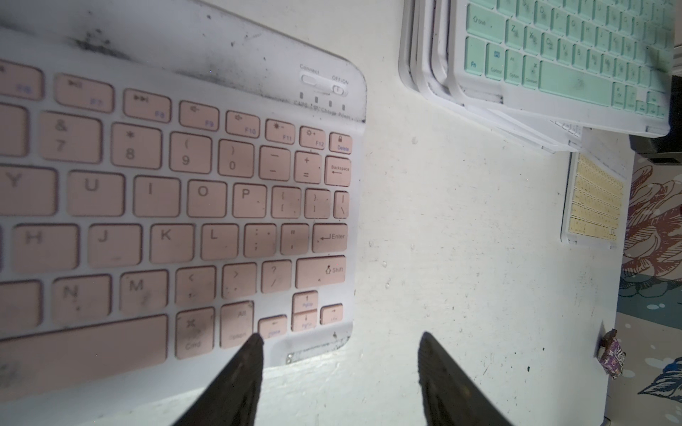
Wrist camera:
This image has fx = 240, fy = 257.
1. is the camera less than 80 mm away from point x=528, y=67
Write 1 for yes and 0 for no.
0
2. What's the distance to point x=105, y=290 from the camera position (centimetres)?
approximately 8.0 cm
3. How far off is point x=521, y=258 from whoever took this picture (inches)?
approximately 10.0 in
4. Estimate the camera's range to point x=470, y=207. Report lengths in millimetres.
approximately 201 mm
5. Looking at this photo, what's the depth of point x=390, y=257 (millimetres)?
approximately 159 mm
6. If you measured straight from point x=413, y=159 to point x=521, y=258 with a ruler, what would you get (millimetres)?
approximately 187 mm
